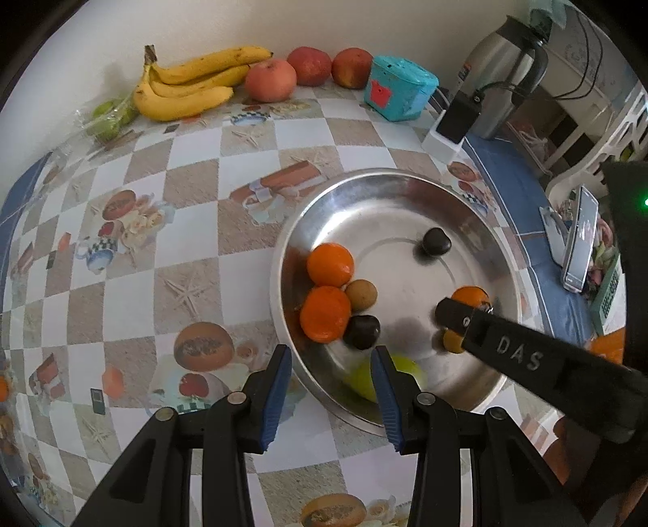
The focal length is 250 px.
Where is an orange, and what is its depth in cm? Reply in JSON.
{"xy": [325, 313], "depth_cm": 16.6}
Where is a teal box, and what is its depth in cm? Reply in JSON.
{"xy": [399, 88], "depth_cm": 24.4}
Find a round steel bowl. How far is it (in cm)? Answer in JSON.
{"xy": [379, 213], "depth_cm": 23.5}
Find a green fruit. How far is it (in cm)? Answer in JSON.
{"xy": [359, 379], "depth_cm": 17.5}
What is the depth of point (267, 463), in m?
0.155
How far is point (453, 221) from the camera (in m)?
0.236
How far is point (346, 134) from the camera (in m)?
0.271
